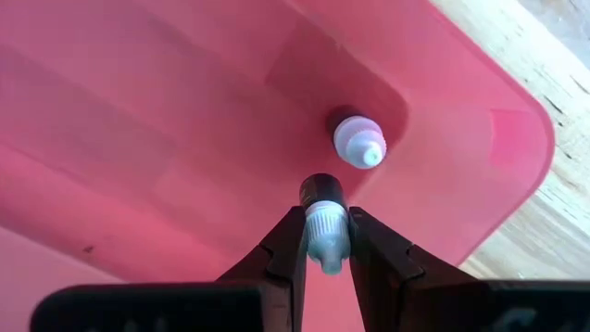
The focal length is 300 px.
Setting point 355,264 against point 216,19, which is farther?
point 216,19

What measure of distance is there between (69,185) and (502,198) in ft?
0.726

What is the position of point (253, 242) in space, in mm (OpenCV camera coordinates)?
(-22, 41, 160)

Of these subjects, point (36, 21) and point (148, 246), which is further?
point (148, 246)

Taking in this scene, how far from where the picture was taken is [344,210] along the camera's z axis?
10.5cm

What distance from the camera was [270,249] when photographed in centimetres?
7.2

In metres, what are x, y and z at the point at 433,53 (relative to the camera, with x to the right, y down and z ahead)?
(0.061, -0.050, 0.131)

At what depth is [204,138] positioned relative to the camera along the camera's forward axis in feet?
0.460

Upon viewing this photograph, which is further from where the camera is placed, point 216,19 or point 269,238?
point 216,19

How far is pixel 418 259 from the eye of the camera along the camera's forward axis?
2.61 inches

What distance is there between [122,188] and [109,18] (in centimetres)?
7.6

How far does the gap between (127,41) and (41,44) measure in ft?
0.115

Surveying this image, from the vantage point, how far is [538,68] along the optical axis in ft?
0.446

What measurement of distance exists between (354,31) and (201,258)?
0.135 metres

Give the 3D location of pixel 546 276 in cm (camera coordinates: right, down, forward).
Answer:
(15.3, 6.7, 17.9)

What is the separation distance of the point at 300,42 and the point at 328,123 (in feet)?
0.123

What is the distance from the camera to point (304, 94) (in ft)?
0.443

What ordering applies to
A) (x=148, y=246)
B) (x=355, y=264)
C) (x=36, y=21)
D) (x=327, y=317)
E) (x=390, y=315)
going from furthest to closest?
1. (x=327, y=317)
2. (x=148, y=246)
3. (x=36, y=21)
4. (x=355, y=264)
5. (x=390, y=315)

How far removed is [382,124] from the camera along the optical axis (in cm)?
14.1

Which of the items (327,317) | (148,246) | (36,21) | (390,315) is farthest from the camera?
(327,317)

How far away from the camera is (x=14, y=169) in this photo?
0.142 metres

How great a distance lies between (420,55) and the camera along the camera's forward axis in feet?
0.431

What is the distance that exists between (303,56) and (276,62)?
12 mm
